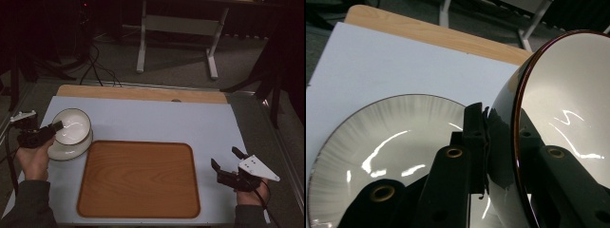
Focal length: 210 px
The plate at pixel x=376, y=142 lies at roughly 21 centimetres from the camera.
The nearer to the camera, of the spot at pixel x=496, y=41 and the spot at pixel x=367, y=107, is the spot at pixel x=367, y=107.
Taking the spot at pixel x=309, y=61 as the reference, the spot at pixel x=472, y=28 is farther away by 64 centimetres.
